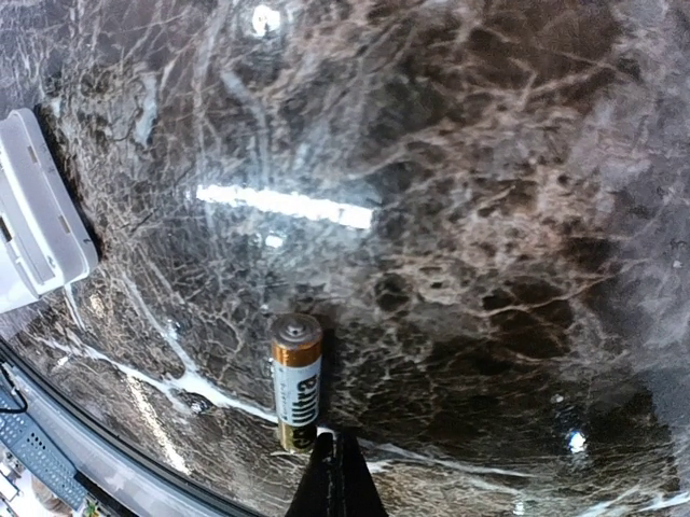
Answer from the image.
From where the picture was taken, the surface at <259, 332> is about 8.3 centimetres away.
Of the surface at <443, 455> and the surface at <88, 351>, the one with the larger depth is the surface at <88, 351>.
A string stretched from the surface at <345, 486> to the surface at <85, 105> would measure 10.3 centimetres.
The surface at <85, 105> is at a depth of 6.8 centimetres.
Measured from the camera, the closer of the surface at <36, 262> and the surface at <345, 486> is the surface at <345, 486>.
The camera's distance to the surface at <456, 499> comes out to 9.4 centimetres.
